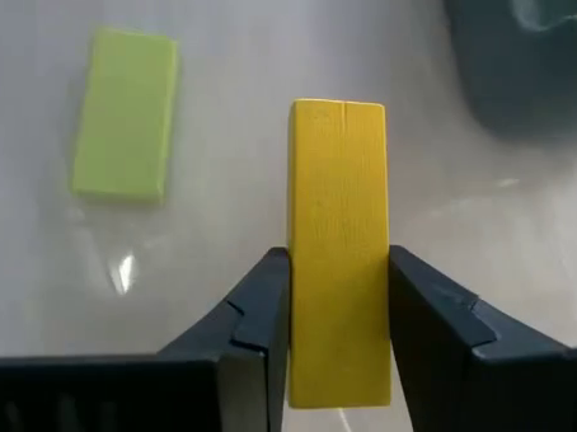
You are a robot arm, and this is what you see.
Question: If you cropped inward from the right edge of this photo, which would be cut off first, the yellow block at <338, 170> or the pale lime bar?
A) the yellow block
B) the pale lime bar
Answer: A)

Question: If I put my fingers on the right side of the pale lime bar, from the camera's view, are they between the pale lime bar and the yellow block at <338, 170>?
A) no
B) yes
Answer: B)

